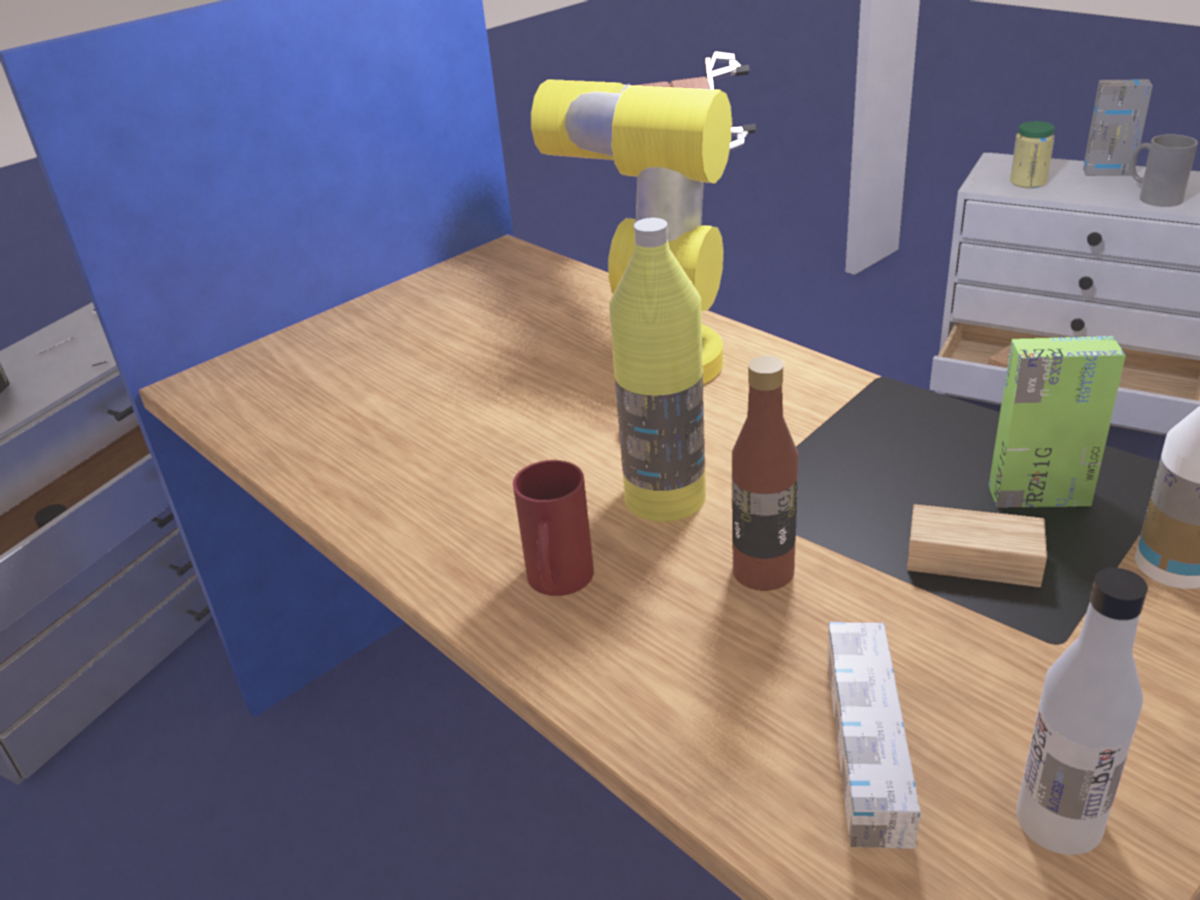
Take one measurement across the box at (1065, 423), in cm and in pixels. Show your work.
Actual size ≈ 10.2 cm
Opposite edges: (1000, 413), (1108, 430)
Apparent size = √((1108 − 1000)² + (430 − 413)²) = 109 px
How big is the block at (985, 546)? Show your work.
Actual size ≈ 11.9 cm
Opposite edges: (910, 538), (1045, 553)
Apparent size = √((1045 − 910)² + (553 − 538)²) = 136 px
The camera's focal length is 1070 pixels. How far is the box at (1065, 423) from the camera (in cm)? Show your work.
Depth = focal length × actual size / apparent size = 1070 × 10.2 / 109 = 100.1 cm
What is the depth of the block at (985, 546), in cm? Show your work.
Depth = focal length × actual size / apparent size = 1070 × 11.9 / 136 = 93.6 cm
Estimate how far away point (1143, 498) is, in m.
1.085
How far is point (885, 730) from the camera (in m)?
0.814
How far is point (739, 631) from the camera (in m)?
0.974
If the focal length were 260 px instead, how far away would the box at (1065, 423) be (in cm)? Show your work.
Depth = focal length × actual size / apparent size = 260 × 10.2 / 109 = 24.3 cm
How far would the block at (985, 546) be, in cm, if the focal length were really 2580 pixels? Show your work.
Depth = focal length × actual size / apparent size = 2580 × 11.9 / 136 = 225.8 cm
